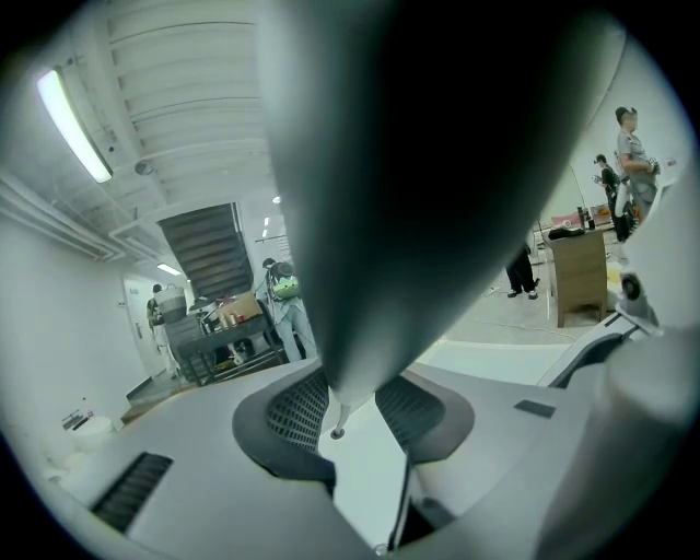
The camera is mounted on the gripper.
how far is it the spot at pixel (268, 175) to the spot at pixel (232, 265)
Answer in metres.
approximately 2.45 meters
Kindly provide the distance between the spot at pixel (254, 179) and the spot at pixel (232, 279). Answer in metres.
approximately 2.76 meters
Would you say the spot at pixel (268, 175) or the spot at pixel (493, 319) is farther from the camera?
the spot at pixel (268, 175)
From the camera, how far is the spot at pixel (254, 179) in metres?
approximately 2.64 meters
